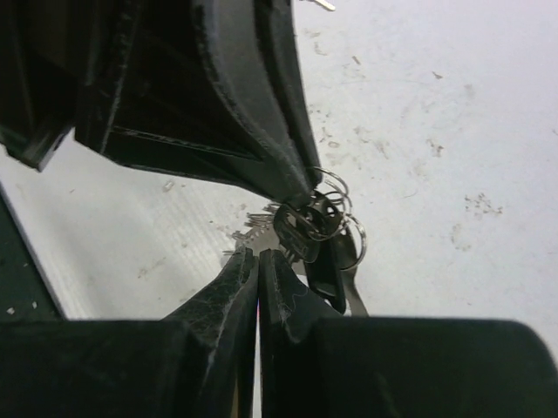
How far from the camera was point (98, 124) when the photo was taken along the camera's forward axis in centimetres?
10.2

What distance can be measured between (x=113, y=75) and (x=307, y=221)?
0.089m

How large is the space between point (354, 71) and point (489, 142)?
0.156 m

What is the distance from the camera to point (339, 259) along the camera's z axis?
0.485 ft

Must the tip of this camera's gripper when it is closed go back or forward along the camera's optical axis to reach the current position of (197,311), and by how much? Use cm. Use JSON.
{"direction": "back", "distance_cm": 6.7}

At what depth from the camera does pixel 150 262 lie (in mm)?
280

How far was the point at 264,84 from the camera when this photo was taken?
0.097 metres

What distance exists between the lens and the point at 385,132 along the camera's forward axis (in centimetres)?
37.1

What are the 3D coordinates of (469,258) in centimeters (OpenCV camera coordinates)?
(16.6, 4.3, 33.6)

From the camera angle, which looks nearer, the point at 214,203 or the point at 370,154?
the point at 214,203

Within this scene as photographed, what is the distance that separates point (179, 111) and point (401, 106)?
324mm

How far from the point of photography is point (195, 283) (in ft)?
0.924

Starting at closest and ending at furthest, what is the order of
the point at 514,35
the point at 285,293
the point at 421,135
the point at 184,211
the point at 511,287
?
1. the point at 285,293
2. the point at 184,211
3. the point at 511,287
4. the point at 421,135
5. the point at 514,35

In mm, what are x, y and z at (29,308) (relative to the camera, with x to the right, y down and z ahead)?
(-172, 69, 252)

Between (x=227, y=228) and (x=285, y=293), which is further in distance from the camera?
(x=227, y=228)

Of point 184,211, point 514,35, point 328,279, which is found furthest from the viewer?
point 514,35

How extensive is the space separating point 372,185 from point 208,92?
263mm

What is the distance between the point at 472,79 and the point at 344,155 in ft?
0.635

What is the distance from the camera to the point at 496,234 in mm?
352

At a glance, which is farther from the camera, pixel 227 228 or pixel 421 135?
pixel 421 135

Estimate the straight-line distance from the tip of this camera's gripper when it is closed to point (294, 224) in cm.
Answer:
1.9

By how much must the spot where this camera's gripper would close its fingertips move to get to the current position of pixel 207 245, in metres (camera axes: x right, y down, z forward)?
(-0.047, 0.010, 0.145)

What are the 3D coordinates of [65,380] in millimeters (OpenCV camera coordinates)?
(-18, 14, 30)

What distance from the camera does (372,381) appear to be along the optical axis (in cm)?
3.1

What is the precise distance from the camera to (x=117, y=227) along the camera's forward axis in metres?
0.285

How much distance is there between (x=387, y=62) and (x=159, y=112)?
1.174 feet

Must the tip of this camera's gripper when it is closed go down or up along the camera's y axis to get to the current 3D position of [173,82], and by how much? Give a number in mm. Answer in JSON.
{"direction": "up", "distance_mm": 53}
